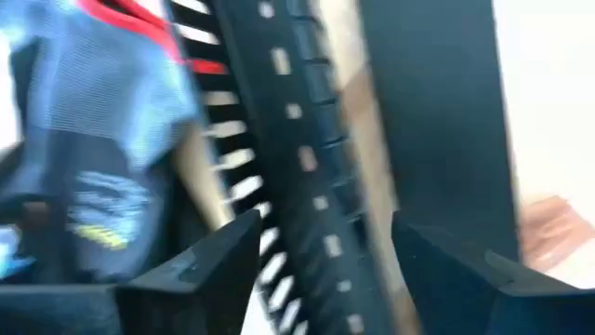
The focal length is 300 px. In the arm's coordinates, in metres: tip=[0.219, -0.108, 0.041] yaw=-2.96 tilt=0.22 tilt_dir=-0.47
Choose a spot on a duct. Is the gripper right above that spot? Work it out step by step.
Duct: at (298, 167)
Spot straight below the gripper: (336, 189)
Error right in the image ≈ -0.016 m
Error up in the image ≈ 0.014 m
Image right, in the arm's axes = (cos(yaw), sin(yaw)) = (cos(-2.96), sin(-2.96)) = (-0.984, -0.181)
Image up, in the arm's axes = (-sin(yaw), cos(yaw)) = (0.181, -0.984)
Move = error right × image right + error up × image up = -0.016 × (-0.984, -0.181) + 0.014 × (0.181, -0.984) = (0.018, -0.011) m
New position = tip + move = (0.219, -0.108) + (0.018, -0.011) = (0.237, -0.119) m
Length of the move = √(0.018² + (-0.011)²) = 0.021 m
Lined up (within 0.02 m)? 0.021 ≥ 0.02, so no
